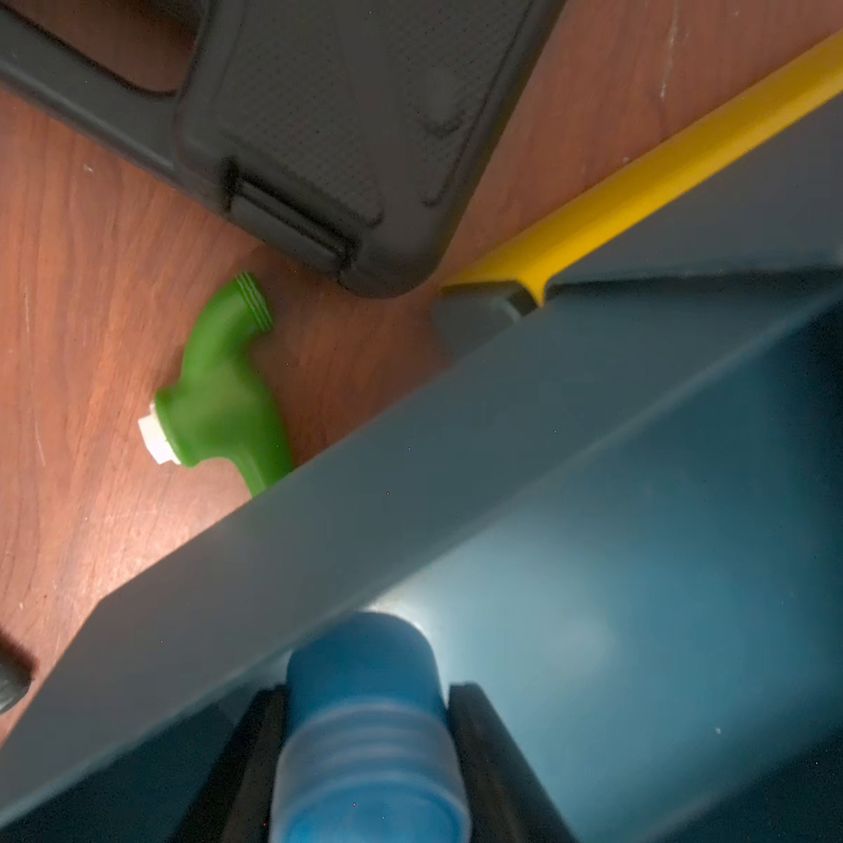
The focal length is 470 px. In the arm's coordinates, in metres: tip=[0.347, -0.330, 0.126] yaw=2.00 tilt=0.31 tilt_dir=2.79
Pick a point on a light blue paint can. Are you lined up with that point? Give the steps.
Light blue paint can: pixel (362, 761)
Spot straight below the gripper: (314, 495)
Gap right in the image: about -0.007 m (measured in the arm's xy plane; from this camera angle, the point appears right of the landing spot)
Gap up in the image: about 0.015 m (measured in the arm's xy plane; from this camera angle, the point appears below the landing spot)
Image right, in the arm's axes = (cos(yaw), sin(yaw)) = (cos(2.00), sin(2.00)) = (-0.416, 0.909)
Image up, in the arm's axes = (-sin(yaw), cos(yaw)) = (-0.909, -0.416)
Move = gap right * image right + gap up * image up = -0.007 * (-0.416, 0.909) + 0.015 * (-0.909, -0.416) = (-0.011, -0.013) m
New position = tip + move = (0.347, -0.330) + (-0.011, -0.013) = (0.336, -0.343) m
Distance to move = sqrt((-0.011)^2 + (-0.013)^2) = 0.017 m
Lined up (within 0.02 m)? 0.017 < 0.02, so yes
